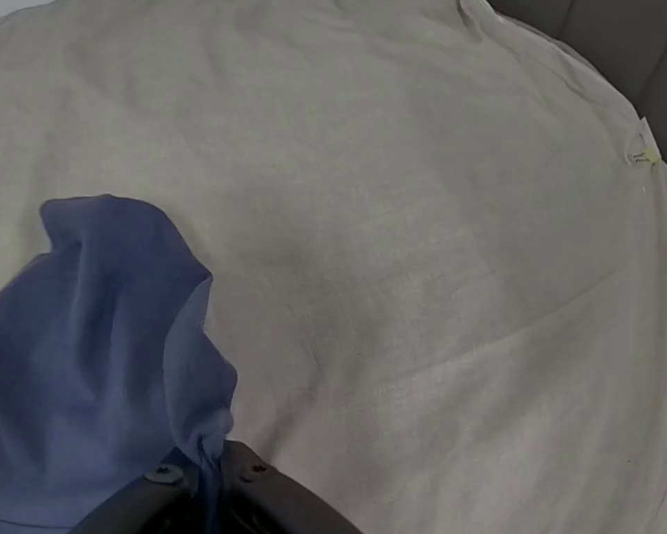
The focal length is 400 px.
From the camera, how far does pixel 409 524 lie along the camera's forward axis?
0.164 m

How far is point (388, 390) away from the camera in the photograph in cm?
19.5

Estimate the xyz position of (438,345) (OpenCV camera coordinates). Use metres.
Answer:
(0.058, 0.041, 0.212)

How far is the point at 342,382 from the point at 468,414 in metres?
0.070

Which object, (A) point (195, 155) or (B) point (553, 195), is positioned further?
(B) point (553, 195)

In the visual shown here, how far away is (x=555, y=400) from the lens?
0.678 feet

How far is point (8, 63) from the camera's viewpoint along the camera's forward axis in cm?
32.0

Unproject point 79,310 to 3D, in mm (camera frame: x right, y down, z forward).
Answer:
(-110, 19, 148)

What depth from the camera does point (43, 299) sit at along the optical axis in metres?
0.150

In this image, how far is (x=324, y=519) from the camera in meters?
0.068

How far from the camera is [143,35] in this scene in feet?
1.178

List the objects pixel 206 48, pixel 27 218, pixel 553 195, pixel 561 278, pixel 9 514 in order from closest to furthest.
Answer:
pixel 9 514 < pixel 27 218 < pixel 561 278 < pixel 553 195 < pixel 206 48

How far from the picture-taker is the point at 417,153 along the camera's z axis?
290 millimetres

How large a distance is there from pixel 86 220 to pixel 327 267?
131mm

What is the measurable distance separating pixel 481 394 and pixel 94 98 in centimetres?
36.9

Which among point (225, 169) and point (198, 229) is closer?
point (198, 229)

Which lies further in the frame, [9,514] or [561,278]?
[561,278]

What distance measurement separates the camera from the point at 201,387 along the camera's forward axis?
0.108 meters

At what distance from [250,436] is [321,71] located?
306 millimetres

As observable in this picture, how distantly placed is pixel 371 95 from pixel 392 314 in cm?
20.1

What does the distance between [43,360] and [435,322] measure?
202mm

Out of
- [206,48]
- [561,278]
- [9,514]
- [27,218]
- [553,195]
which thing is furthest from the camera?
[206,48]

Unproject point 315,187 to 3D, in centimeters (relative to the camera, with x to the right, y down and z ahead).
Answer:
(-1.0, -5.2, 25.7)
